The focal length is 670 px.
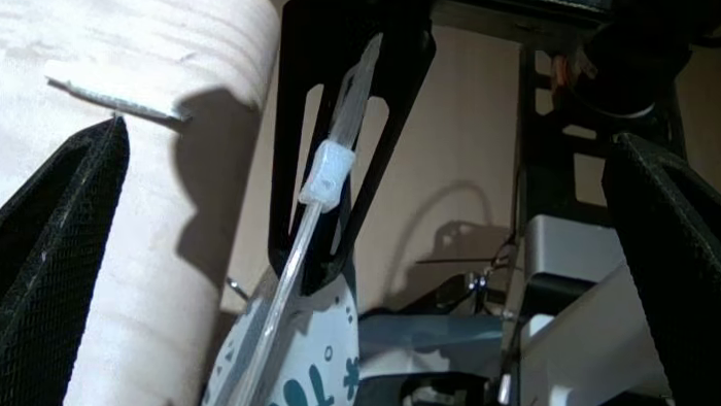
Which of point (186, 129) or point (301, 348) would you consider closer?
point (301, 348)

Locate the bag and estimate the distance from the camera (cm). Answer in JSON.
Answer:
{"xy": [292, 404], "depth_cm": 17.1}

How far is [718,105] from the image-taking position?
5.272 ft

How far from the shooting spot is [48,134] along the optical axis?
31.0cm

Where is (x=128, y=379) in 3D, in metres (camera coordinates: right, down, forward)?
(-0.094, 0.071, 0.269)

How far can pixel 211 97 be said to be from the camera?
13.61 inches

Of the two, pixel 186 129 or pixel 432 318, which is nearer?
pixel 186 129

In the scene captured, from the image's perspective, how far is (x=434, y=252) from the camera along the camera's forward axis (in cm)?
119.8

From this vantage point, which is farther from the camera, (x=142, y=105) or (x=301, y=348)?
(x=142, y=105)

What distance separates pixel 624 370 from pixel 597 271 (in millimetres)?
147

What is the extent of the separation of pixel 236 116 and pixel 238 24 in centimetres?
6.3

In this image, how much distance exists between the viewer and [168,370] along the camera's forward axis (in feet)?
0.918

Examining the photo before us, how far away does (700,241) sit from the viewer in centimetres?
9.8

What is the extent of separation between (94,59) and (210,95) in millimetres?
63

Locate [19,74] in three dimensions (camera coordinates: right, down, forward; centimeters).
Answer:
(-17.2, -6.5, 32.3)

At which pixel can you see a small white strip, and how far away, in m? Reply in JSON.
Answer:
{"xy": [117, 96], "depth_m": 0.321}

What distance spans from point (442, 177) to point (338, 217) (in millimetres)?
1124

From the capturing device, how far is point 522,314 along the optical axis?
0.538 metres

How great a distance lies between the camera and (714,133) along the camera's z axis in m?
1.560

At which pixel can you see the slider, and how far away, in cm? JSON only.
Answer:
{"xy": [325, 173], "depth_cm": 14.7}
